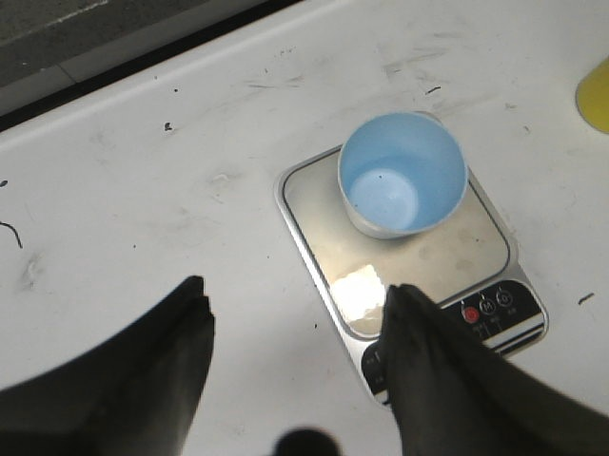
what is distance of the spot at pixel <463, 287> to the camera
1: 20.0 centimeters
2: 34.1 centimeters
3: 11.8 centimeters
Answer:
2
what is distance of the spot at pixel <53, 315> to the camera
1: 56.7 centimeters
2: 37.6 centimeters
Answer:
2
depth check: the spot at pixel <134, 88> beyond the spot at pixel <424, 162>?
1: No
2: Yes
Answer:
2
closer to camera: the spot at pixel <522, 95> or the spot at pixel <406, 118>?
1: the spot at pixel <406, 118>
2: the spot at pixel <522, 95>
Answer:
1
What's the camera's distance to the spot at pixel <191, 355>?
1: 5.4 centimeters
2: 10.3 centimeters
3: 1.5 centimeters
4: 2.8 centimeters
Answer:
2
